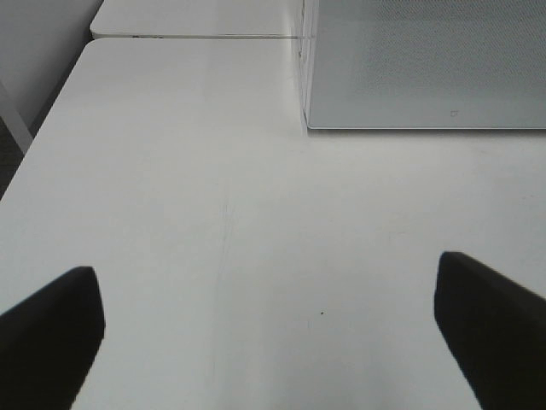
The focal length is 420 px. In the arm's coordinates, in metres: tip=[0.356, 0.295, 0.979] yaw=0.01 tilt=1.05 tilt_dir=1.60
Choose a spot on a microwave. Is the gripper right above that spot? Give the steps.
Microwave: pixel (386, 63)
Where the gripper would land: below the image
Error right in the image ≈ 0.120 m
Error up in the image ≈ 0.328 m
Image right, in the arm's axes = (cos(yaw), sin(yaw)) = (cos(0.01), sin(0.01)) = (1.000, 0.010)
Image up, in the arm's axes = (-sin(yaw), cos(yaw)) = (-0.010, 1.000)
Move = error right × image right + error up × image up = 0.120 × (1.000, 0.010) + 0.328 × (-0.010, 1.000) = (0.117, 0.329) m
Goal = tip + move = (0.356, 0.295) + (0.117, 0.329) = (0.473, 0.624) m
Length of the move = √(0.117² + 0.329²) = 0.349 m
Lined up (within 0.02 m)? 0.349 ≥ 0.02, so no
